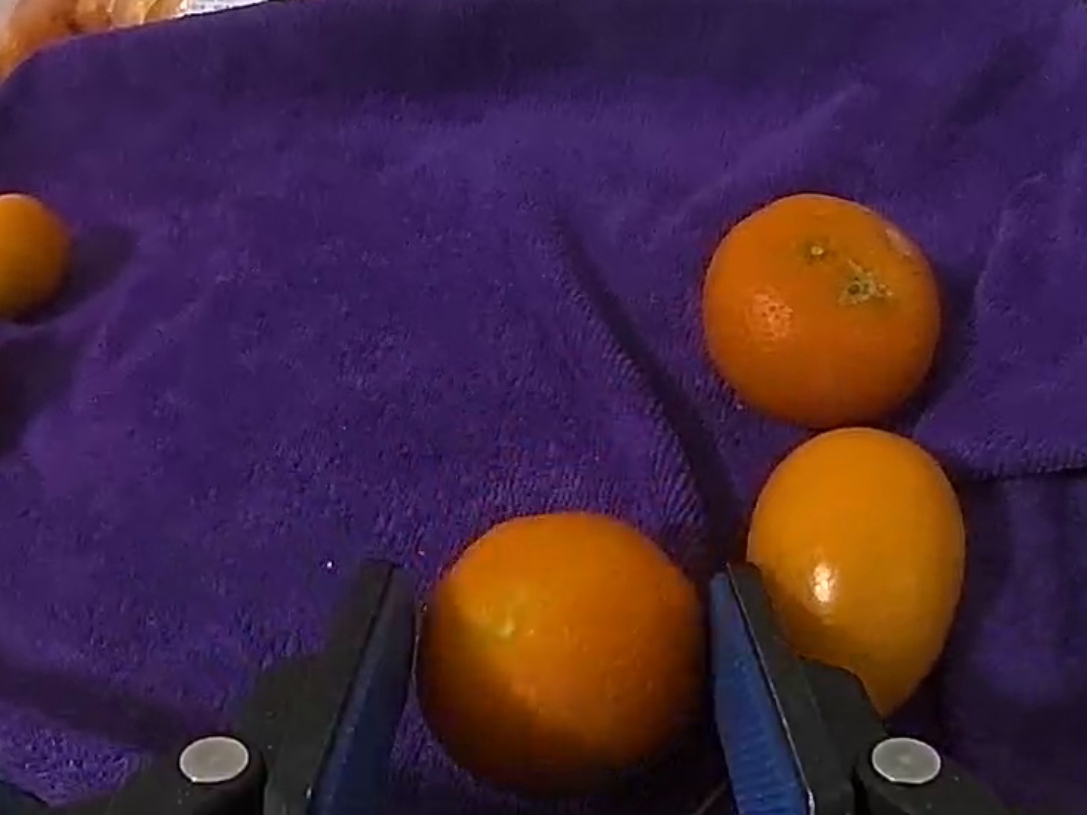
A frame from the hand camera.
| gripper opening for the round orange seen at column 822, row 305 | 1.6 inches |
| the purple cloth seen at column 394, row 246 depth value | 8.3 inches |
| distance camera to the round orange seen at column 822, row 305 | 5.5 inches |
